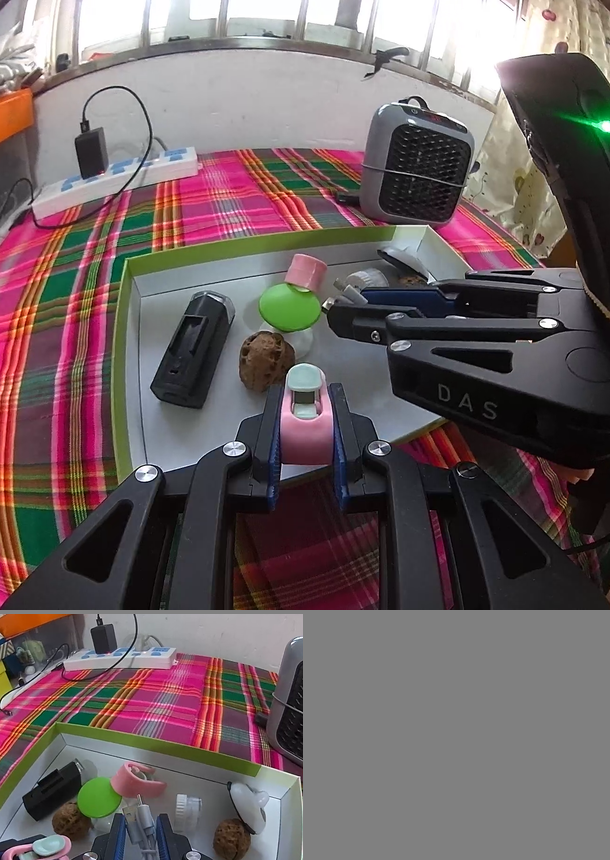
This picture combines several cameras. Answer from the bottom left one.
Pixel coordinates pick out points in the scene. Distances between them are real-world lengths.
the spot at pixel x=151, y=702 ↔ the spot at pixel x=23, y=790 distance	7.7 in
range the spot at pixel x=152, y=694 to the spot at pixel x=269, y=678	10.3 in
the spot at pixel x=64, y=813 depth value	4.7 in
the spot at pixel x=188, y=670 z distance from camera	13.9 in
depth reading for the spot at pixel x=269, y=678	13.5 in
